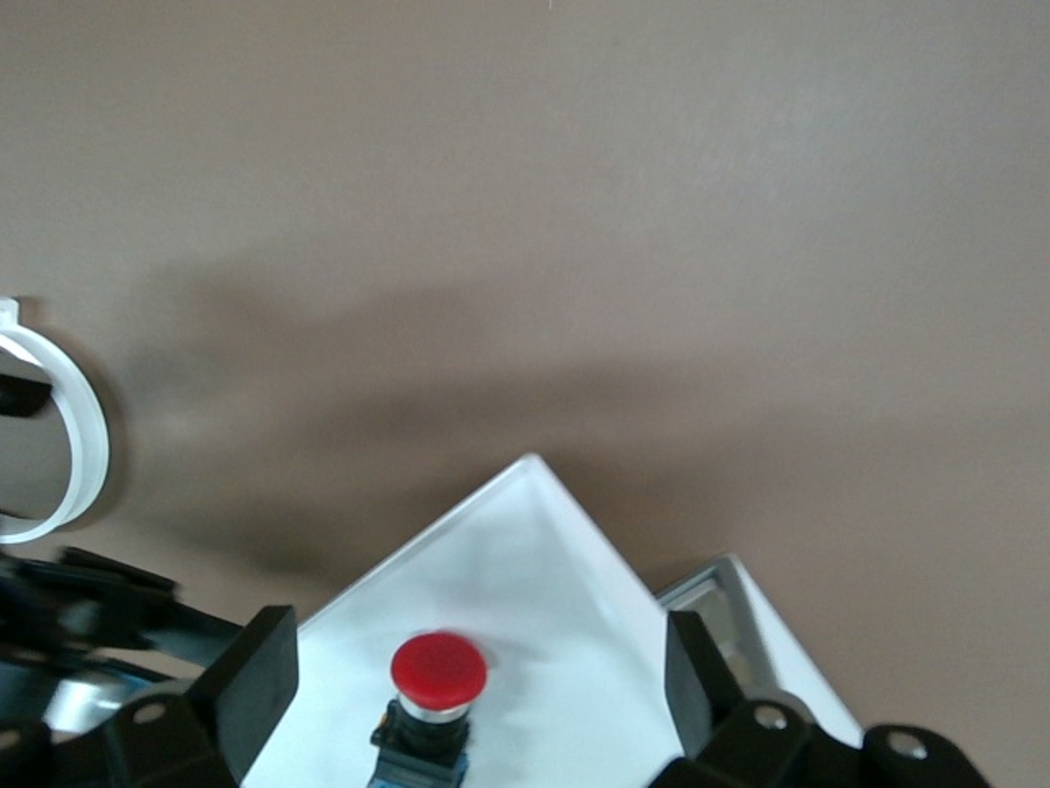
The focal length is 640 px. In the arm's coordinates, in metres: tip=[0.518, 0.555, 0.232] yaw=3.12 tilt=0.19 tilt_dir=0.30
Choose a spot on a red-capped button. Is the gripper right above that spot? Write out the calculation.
Red-capped button: at (438, 672)
Going straight down, the gripper lands at: (541, 506)
Gap right in the picture ≈ -0.039 m
Gap up in the picture ≈ -0.064 m
Picture right, in the arm's axes = (cos(yaw), sin(yaw)) = (cos(3.12), sin(3.12)) = (-1.000, 0.022)
Picture up, in the arm's axes = (-sin(yaw), cos(yaw)) = (-0.022, -1.000)
Move = gap right * picture right + gap up * picture up = -0.039 * (-1.000, 0.022) + (-0.064) * (-0.022, -1.000) = (0.040, 0.063) m
New position = tip + move = (0.518, 0.555) + (0.040, 0.063) = (0.558, 0.618) m
Distance to move = sqrt(0.040^2 + 0.063^2) = 0.075 m
Lined up (within 0.02 m)? 0.075 >= 0.02, so no
